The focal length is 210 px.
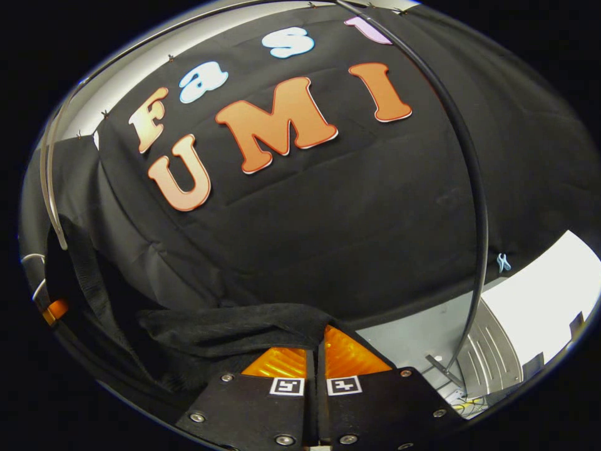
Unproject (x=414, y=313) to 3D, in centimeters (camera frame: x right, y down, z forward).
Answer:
(62.8, 55.4, 87.9)

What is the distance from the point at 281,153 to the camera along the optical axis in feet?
2.16

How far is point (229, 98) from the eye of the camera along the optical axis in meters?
0.58

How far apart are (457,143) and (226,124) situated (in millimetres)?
949

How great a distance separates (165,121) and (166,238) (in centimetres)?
65.8

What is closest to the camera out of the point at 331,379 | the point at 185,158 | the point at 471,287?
the point at 331,379

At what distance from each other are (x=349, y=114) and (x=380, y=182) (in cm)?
30.9

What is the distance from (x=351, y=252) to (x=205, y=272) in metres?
0.77

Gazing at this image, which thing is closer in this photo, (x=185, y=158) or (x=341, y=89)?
(x=341, y=89)

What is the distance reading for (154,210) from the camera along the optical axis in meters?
0.82

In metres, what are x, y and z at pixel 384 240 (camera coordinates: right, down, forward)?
(0.353, 0.069, 0.786)

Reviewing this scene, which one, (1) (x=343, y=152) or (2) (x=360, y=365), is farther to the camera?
(1) (x=343, y=152)

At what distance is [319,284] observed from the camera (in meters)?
0.89

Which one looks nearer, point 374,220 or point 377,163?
point 377,163

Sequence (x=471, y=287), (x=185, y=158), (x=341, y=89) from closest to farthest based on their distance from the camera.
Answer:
(x=341, y=89)
(x=185, y=158)
(x=471, y=287)

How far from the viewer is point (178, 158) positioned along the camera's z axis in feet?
2.22

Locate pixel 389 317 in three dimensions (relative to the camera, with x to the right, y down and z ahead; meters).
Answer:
(0.493, 0.579, 0.924)

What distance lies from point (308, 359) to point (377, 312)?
107.6 cm

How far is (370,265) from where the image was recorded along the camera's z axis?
2.739 ft

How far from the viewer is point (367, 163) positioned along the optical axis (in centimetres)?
66.6

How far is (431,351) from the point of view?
0.61 metres

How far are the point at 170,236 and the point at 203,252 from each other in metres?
0.21

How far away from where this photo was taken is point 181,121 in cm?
61.0
